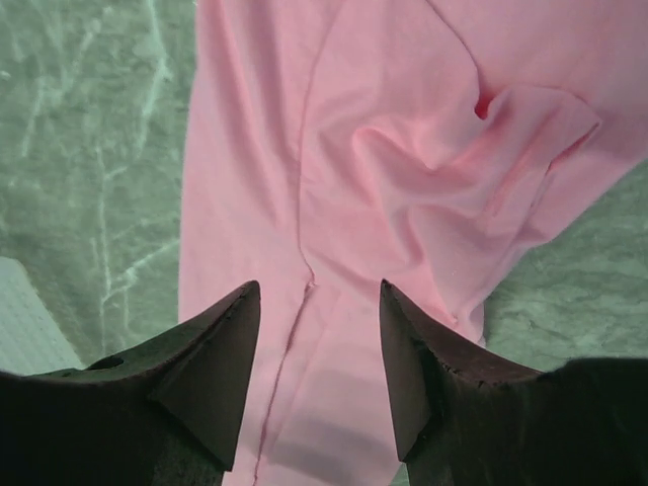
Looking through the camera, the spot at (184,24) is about 233mm away.
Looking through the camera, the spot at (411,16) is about 194mm away.
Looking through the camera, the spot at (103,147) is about 298mm away.
